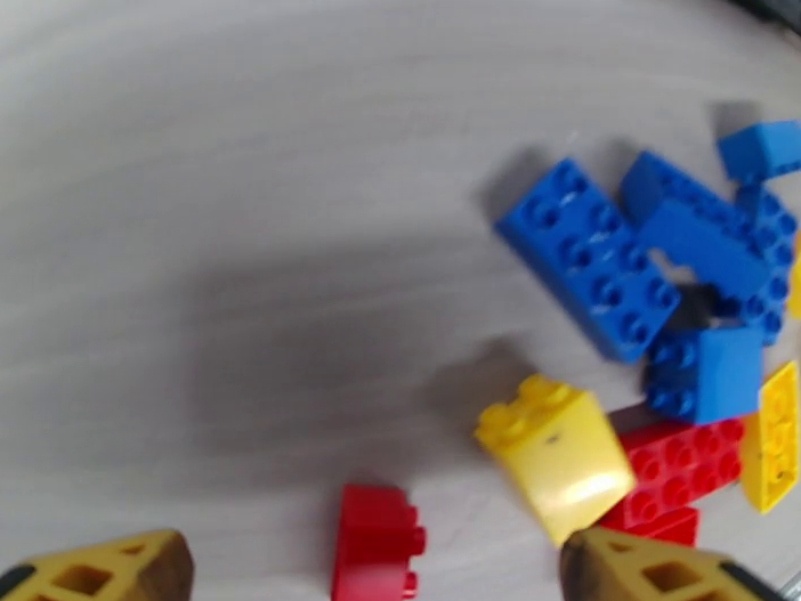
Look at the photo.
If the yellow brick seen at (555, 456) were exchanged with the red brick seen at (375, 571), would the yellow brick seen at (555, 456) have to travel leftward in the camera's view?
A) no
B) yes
B) yes
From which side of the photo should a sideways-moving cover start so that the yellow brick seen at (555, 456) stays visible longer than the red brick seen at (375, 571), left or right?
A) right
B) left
B) left
